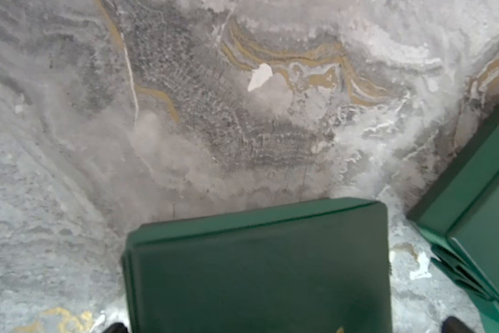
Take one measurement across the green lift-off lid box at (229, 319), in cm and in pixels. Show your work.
True size ≈ 8.1 cm
Opposite edges: (131, 324), (390, 311)
Apparent size = √((390 - 131)² + (324 - 311)²) = 259 px
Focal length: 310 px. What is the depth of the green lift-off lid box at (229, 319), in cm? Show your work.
Depth = focal length × true size / apparent size = 310 × 8.1 / 259 = 9.7 cm
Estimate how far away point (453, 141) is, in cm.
15.3
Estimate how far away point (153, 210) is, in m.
0.124
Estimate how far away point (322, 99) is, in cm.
13.5
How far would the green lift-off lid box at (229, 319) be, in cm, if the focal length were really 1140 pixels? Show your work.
Depth = focal length × true size / apparent size = 1140 × 8.1 / 259 = 35.7 cm
